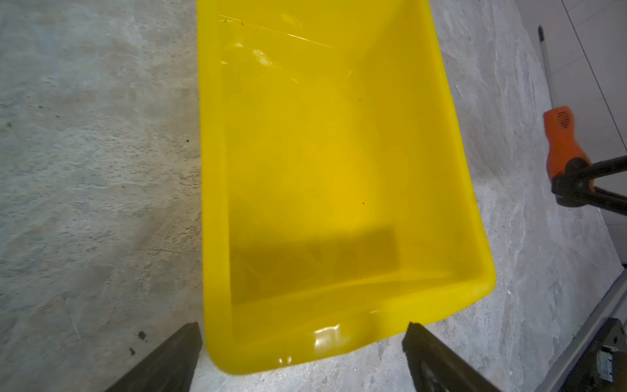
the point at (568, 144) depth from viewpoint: 20.2 cm
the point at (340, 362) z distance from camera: 16.6 cm
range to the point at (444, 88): 16.9 cm
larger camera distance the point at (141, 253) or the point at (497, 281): the point at (497, 281)
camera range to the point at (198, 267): 14.2 cm
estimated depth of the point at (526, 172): 33.7 cm
